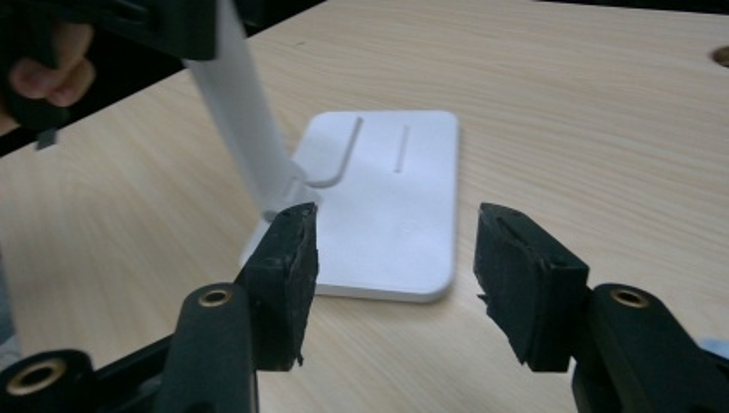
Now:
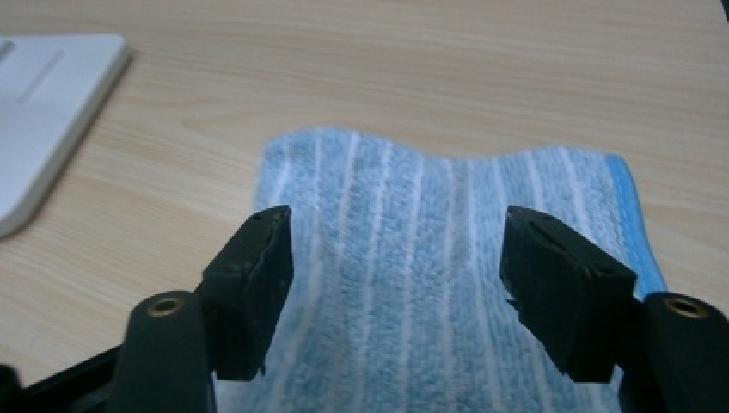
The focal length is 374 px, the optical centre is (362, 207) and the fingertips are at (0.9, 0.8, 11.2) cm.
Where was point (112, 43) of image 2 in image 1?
[452, 121]
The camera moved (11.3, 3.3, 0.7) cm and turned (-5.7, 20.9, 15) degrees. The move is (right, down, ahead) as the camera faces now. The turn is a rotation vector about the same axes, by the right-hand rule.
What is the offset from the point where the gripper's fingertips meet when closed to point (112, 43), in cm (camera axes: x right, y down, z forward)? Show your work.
Match in image 1: (452, 121)
Lens distortion: small
With the camera's turn undone = (452, 121) rotated by (5.7, -20.9, -15) degrees = (285, 79)
Disparity in x = 285 − 112 = 173 px
Pixels from centre = 285 − 362 = -77 px
Depth = (focal length × move right − pixels from centre × move ahead) ÷ disparity = (374 × 11.3 − (-77) × 0.7) ÷ 173 = (4226.2 − (-53.9)) ÷ 173 = 4280.1 ÷ 173 = 24.7 cm
Right of the camera ≈ -16.7 cm
Down from the camera ≈ -10.9 cm
Offset = (right, down, depth) − fingertips = (-16.7, -10.9, 24.7) − (0.9, 0.8, 11.2) = (-17.6, -11.7, 13.5) cm
Between the fingers? no
